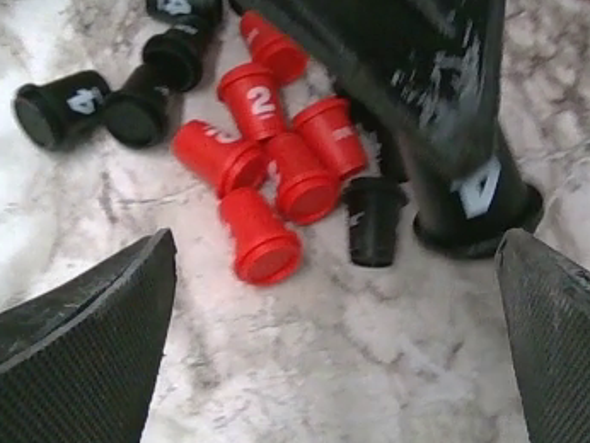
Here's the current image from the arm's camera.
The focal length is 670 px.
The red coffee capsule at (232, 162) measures 2.6 cm across.
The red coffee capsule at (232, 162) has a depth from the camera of 33.7 cm.
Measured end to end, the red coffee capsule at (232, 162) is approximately 5.0 cm.
